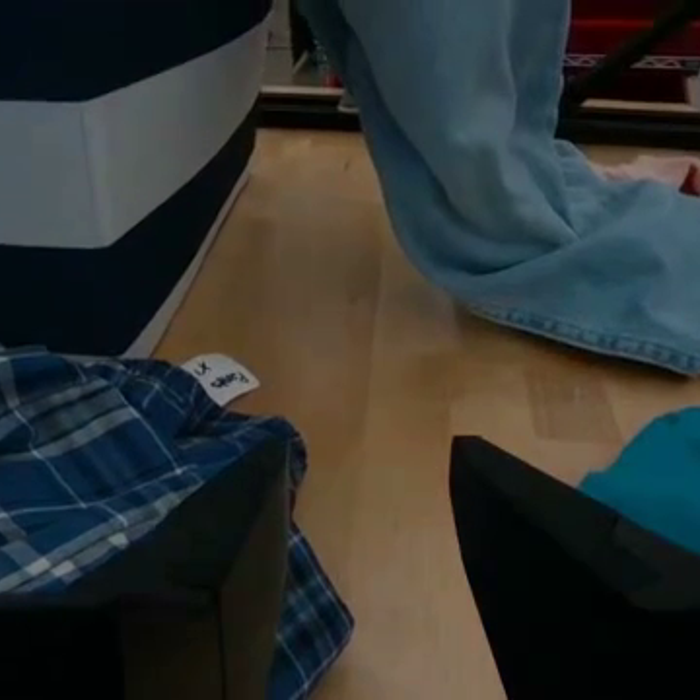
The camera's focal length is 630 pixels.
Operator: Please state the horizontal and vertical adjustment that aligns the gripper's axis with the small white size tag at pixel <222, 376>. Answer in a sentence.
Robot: Go 6.1 centimetres left and 7.1 centimetres down.
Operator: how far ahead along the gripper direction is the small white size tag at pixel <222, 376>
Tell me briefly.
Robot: 22.0 centimetres.
